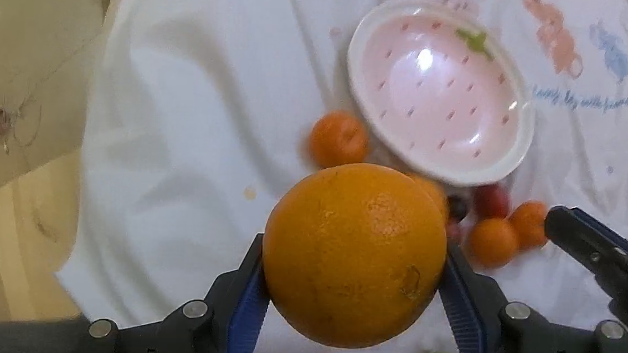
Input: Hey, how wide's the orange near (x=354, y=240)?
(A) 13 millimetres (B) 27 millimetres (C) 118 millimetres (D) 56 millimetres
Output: D
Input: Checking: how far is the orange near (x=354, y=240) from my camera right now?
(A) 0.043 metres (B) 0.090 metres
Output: B
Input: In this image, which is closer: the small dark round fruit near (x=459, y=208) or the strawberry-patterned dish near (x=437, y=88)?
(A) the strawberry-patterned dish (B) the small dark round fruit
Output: B
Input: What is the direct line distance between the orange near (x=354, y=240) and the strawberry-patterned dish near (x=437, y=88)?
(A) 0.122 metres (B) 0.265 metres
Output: B
